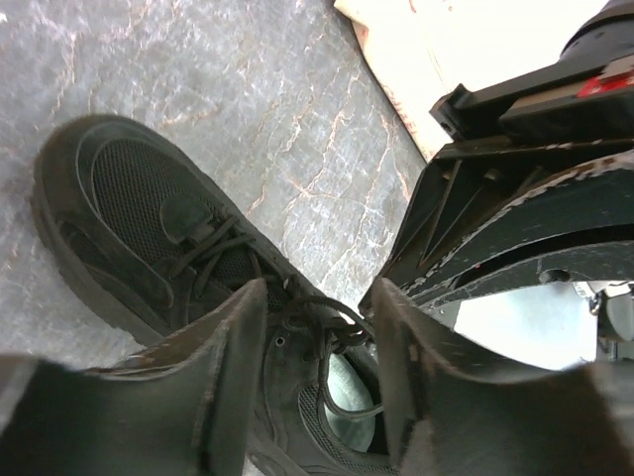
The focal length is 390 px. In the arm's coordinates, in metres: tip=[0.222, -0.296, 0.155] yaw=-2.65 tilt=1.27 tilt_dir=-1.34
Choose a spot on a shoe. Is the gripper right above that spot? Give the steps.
Shoe: at (153, 247)
Spot straight below the gripper: (180, 316)
Offset right in the picture ≈ -0.042 m
Offset up in the picture ≈ 0.025 m
Picture right, in the arm's axes = (cos(yaw), sin(yaw)) = (cos(-2.65), sin(-2.65)) = (-0.882, -0.472)
Picture up, in the arm's axes = (-sin(yaw), cos(yaw)) = (0.472, -0.882)
Move = offset right × picture right + offset up × picture up = -0.042 × (-0.882, -0.472) + 0.025 × (0.472, -0.882) = (0.049, -0.002) m
Goal = tip + move = (0.222, -0.296) + (0.049, -0.002) = (0.271, -0.298) m
Length of the move = √(0.049² + (-0.002)²) = 0.049 m
Lined up (within 0.02 m)? 0.049 ≥ 0.02, so no
